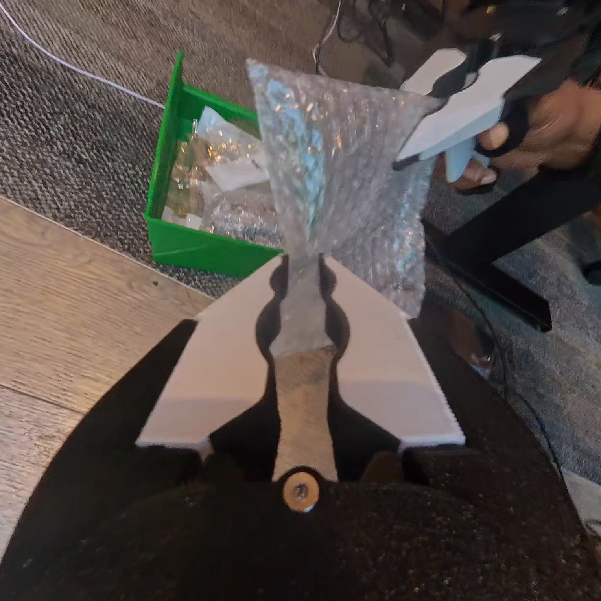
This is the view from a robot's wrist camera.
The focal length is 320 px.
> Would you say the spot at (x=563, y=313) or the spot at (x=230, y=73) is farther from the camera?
spot at (x=563, y=313)
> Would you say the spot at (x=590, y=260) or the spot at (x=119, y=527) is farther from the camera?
spot at (x=590, y=260)
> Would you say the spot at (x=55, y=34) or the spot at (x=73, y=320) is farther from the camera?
spot at (x=55, y=34)
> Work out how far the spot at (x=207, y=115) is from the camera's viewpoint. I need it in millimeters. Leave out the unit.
447
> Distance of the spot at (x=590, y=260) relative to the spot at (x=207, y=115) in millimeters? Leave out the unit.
1213
